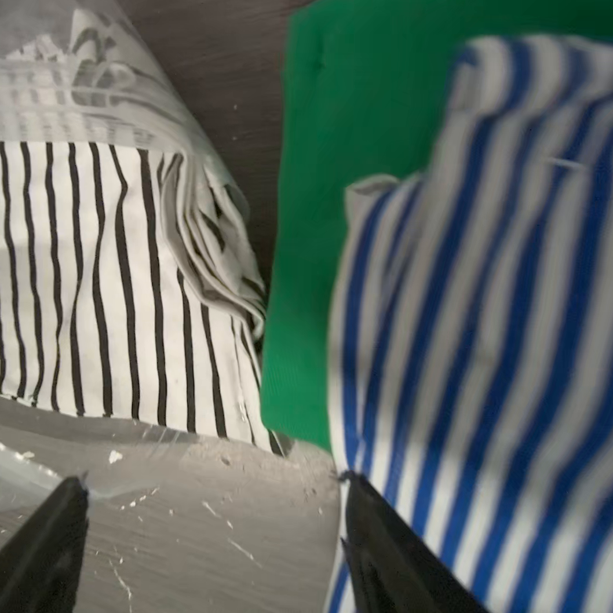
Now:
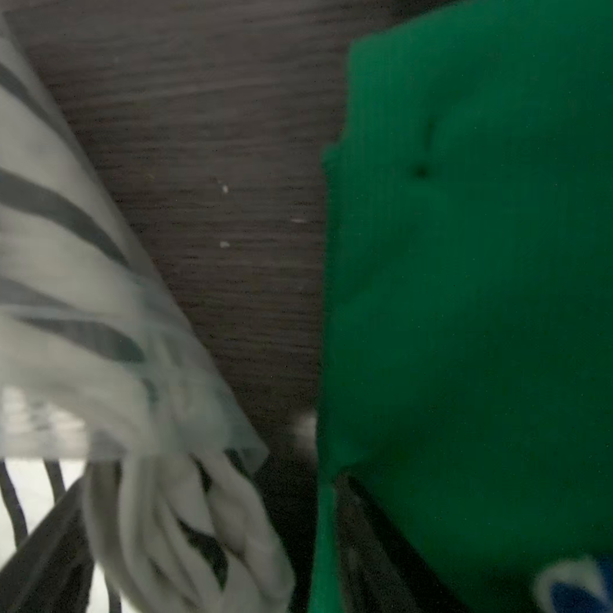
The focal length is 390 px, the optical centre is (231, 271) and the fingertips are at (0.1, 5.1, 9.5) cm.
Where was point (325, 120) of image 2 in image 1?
[281, 61]
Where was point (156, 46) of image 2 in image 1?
[199, 34]
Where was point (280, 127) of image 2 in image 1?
[261, 70]
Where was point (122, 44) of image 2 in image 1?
[183, 35]
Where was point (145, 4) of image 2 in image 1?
[195, 14]
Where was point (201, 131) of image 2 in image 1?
[221, 76]
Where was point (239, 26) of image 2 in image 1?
[242, 21]
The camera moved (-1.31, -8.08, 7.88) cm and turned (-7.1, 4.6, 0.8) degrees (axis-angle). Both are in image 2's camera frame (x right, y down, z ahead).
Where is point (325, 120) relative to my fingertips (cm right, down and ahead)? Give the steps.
Same point in image 1: (281, 61)
Lens distortion: small, but non-square pixels can throw off triangulation
Depth ≈ 9.6 cm
Right of the camera ≈ 2.3 cm
Down from the camera ≈ -3.5 cm
Offset = (right, down, depth) − fingertips = (2.3, -3.5, 9.6) − (0.1, 5.1, 9.5) = (2.2, -8.6, 0.1) cm
Would the fingertips close on that exact spot? no
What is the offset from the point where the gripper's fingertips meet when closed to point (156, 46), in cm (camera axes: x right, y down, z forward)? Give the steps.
Same point in image 1: (199, 34)
Lens distortion: small, but non-square pixels can throw off triangulation
Depth ≈ 10.4 cm
Right of the camera ≈ -2.0 cm
Down from the camera ≈ -5.6 cm
Offset = (right, down, depth) − fingertips = (-2.0, -5.6, 10.4) − (0.1, 5.1, 9.5) = (-2.1, -10.7, 0.9) cm
Would the fingertips close on that exact spot? no
